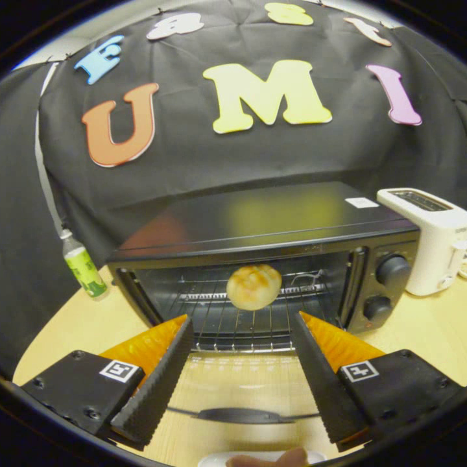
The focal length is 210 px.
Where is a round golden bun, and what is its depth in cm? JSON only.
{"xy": [253, 287], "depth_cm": 23.4}
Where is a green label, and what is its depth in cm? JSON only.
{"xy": [83, 266], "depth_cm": 35.7}
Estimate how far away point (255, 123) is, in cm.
50.1
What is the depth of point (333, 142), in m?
0.50
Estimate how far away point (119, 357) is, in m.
0.07
